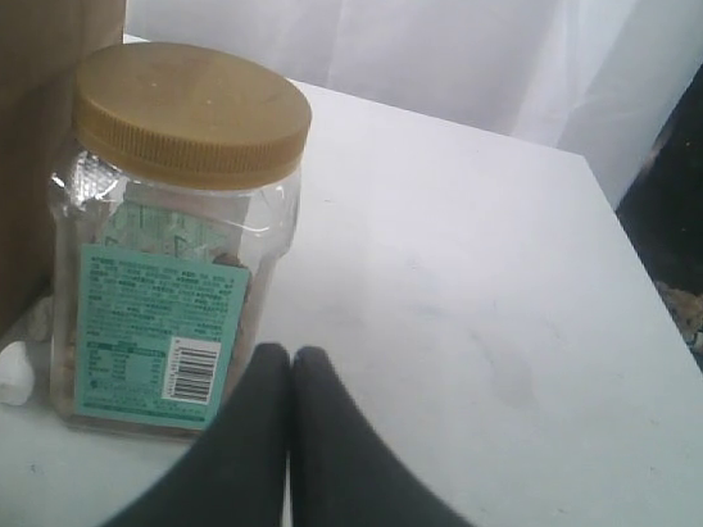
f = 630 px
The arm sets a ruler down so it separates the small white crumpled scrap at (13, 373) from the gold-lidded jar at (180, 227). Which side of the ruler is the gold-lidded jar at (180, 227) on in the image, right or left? right
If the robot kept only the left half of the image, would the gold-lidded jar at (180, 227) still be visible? yes
